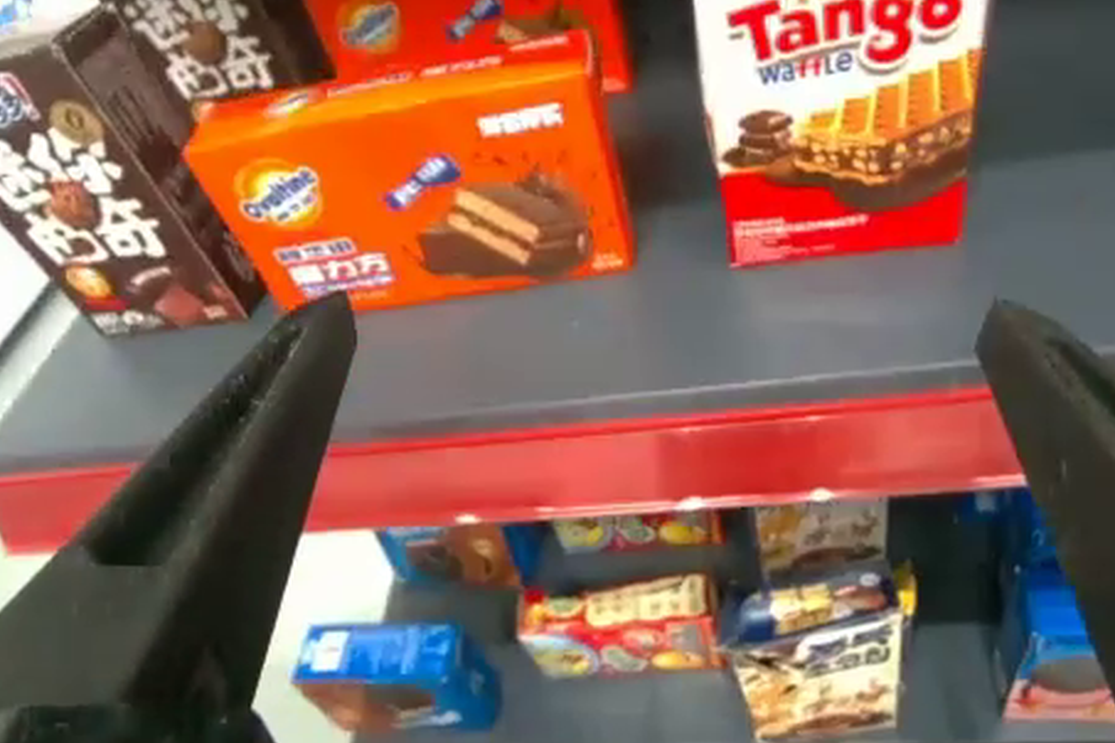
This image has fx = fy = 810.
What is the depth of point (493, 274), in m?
0.38
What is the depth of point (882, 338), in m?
0.31
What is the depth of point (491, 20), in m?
0.46
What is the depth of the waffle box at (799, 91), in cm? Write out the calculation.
Actual size ≈ 10.1 cm
Edges: (702, 91), (975, 91)
Size in pixels = 975 - 702 = 273 px
Distance = focal length * actual size / size in pixels = 810 * 10.1 / 273 = 30.0 cm
